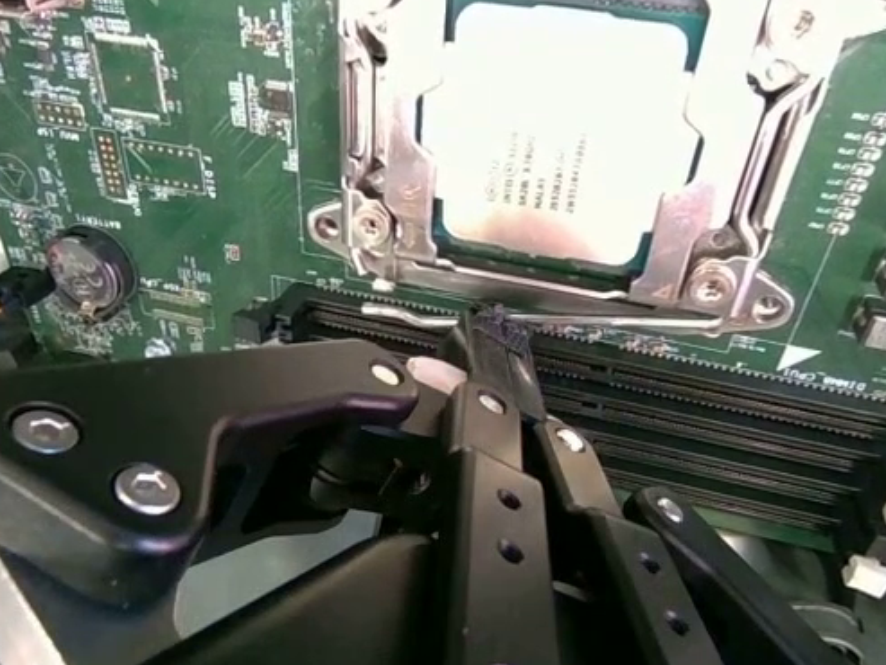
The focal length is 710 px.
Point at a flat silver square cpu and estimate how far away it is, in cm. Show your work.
Pixel: (563, 135)
Endpoints: (425, 107), (686, 154)
Size in pixels = sqrt((686 - 425)^2 + (154 - 107)^2) = 265 px
Physical size: about 4.7 cm
Distance = focal length * physical size / size in pixels = 710 * 4.7 / 265 = 12.6 cm
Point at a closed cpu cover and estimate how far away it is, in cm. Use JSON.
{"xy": [732, 151], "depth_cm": 12.1}
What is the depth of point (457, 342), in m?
0.139
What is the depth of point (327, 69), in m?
0.138
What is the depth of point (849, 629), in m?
0.158
